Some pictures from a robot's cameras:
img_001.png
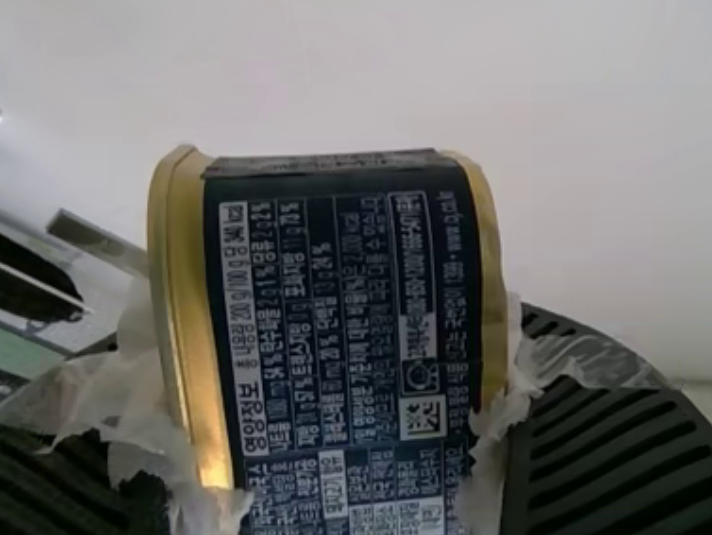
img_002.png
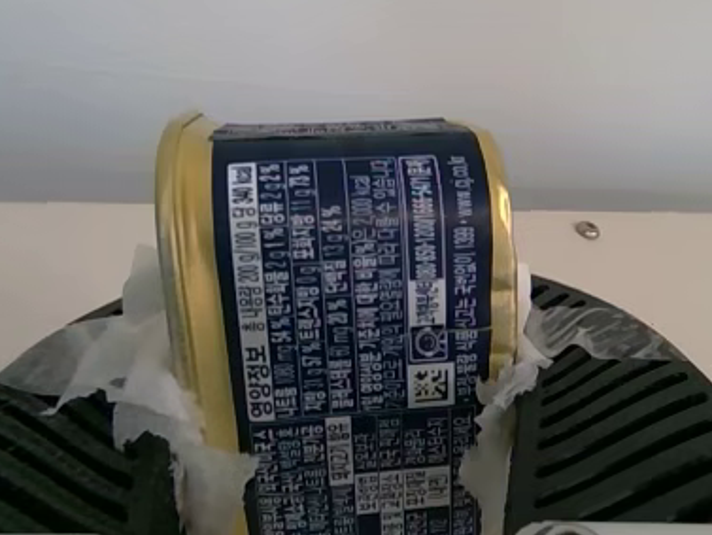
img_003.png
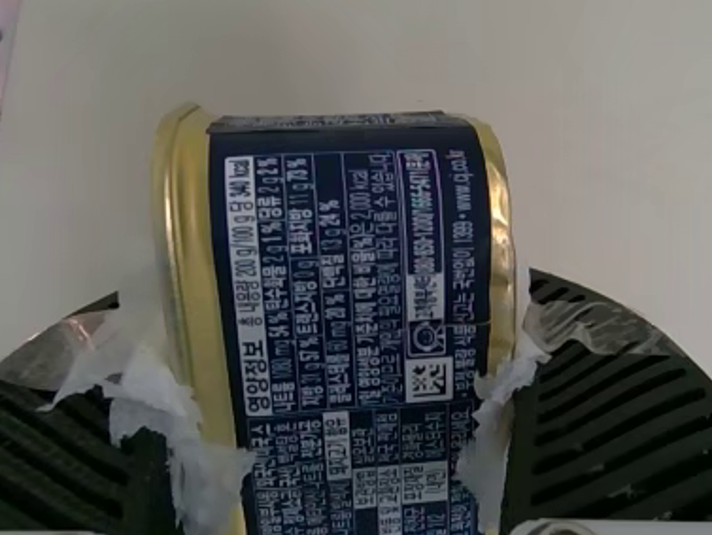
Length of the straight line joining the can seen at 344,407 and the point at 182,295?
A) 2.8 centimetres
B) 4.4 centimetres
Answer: A) 2.8 centimetres
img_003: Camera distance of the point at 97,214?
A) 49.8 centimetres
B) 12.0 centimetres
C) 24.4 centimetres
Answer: C) 24.4 centimetres
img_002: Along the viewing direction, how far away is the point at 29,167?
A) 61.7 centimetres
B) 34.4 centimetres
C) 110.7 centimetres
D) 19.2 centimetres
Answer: B) 34.4 centimetres
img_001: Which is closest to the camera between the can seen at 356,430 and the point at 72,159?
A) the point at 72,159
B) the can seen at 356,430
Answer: B) the can seen at 356,430
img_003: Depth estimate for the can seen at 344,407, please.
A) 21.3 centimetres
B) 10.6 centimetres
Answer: B) 10.6 centimetres
